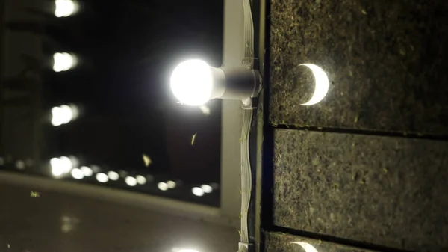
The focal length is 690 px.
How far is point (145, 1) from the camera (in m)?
1.026
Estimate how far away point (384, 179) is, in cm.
67.6
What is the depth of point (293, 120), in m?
0.723
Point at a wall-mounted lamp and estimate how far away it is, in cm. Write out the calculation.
Pixel: (213, 82)
Opposite edges: (170, 81), (260, 84)
Size in the image = sqrt((260 - 170)**2 + (84 - 81)**2) = 90 px
Actual size ~ 9.3 cm
Distance from the camera = focal length * actual size / size in the image = 690 * 9.3 / 90 = 71.3 cm
